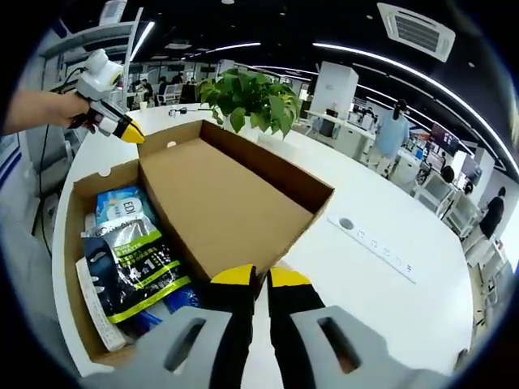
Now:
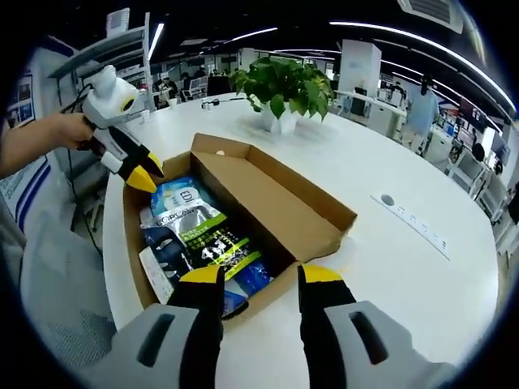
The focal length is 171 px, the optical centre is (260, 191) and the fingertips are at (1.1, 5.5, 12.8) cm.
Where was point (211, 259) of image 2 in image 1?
[138, 280]
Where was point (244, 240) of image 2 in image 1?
[174, 262]
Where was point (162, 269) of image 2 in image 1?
[93, 283]
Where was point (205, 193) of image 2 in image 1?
[147, 205]
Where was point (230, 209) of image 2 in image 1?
[164, 227]
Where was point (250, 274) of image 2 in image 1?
[180, 299]
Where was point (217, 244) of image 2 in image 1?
[146, 264]
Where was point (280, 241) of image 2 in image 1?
[206, 270]
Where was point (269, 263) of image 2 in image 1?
[198, 291]
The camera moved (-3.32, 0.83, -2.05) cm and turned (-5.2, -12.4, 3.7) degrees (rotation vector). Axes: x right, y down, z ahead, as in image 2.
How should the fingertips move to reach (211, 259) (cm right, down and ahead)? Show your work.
In image 1: (138, 280)
Lens distortion: too large to triangulate
Depth by eye ≈ 17.6 cm
Right of the camera ≈ -5.5 cm
Down from the camera ≈ 7.6 cm
Offset = (right, down, depth) − fingertips = (-5.5, 7.6, 17.6) − (1.1, 5.5, 12.8) = (-6.6, 2.1, 4.8) cm
If I closed now, would that point be between the fingertips? no
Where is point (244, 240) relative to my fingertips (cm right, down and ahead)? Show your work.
In image 1: (174, 262)
Lens distortion: too large to triangulate
Depth by eye ≈ 20.5 cm
Right of the camera ≈ -2.0 cm
Down from the camera ≈ 6.0 cm
Offset = (right, down, depth) − fingertips = (-2.0, 6.0, 20.5) − (1.1, 5.5, 12.8) = (-3.1, 0.5, 7.7) cm
If I closed now, would that point be between the fingertips? no
